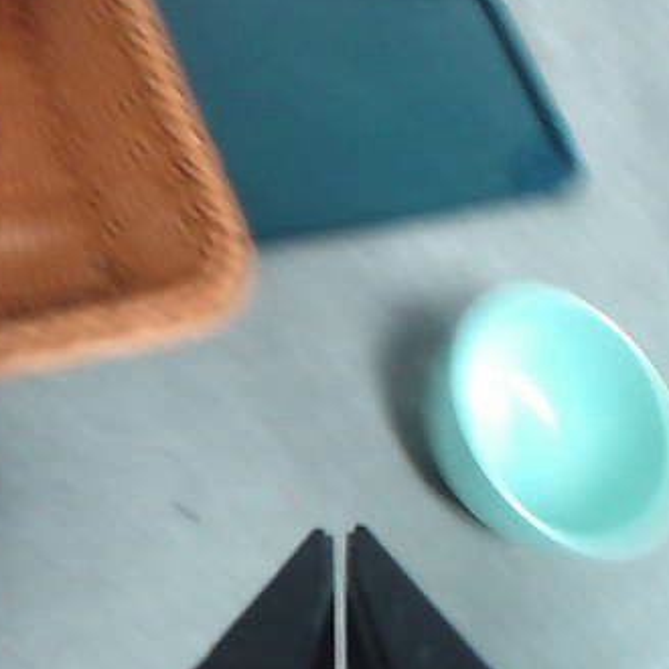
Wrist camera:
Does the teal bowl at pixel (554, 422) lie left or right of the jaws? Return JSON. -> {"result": "right"}
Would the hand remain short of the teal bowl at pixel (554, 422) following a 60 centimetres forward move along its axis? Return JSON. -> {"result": false}
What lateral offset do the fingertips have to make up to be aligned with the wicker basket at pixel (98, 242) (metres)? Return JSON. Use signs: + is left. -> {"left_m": 0.100}
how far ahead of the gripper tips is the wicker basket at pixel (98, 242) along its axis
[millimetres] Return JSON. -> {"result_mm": 257}
